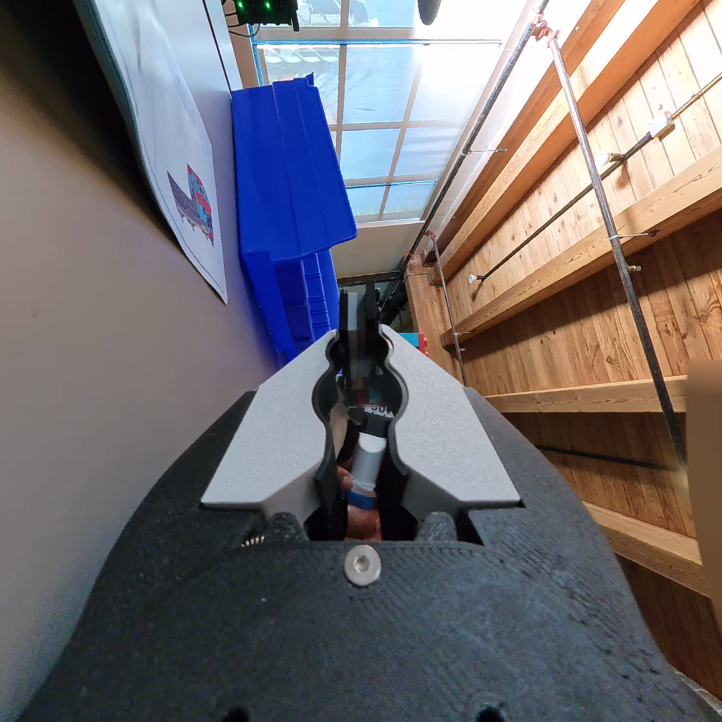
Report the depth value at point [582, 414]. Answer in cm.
313
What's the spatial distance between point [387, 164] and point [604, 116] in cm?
205
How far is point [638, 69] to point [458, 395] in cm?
356
